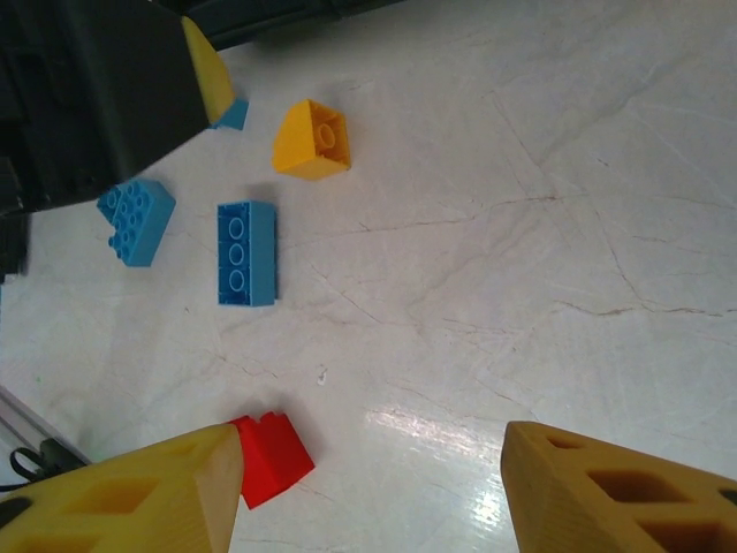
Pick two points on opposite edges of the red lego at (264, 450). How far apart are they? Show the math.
Real size ≈ 4.8 cm
Opposite edges: (247, 416), (284, 490)
Size in pixels = √((284 − 247)² + (490 − 416)²) = 83 px
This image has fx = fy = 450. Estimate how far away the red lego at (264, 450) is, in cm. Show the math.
Depth = focal length × real size / size in pixels = 450 × 4.8 / 83 = 26.0 cm
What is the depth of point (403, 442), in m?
0.239
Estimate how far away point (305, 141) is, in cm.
23.2
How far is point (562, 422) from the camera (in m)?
0.194
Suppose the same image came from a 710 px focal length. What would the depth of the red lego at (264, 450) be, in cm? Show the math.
Depth = focal length × real size / size in pixels = 710 × 4.8 / 83 = 41.1 cm
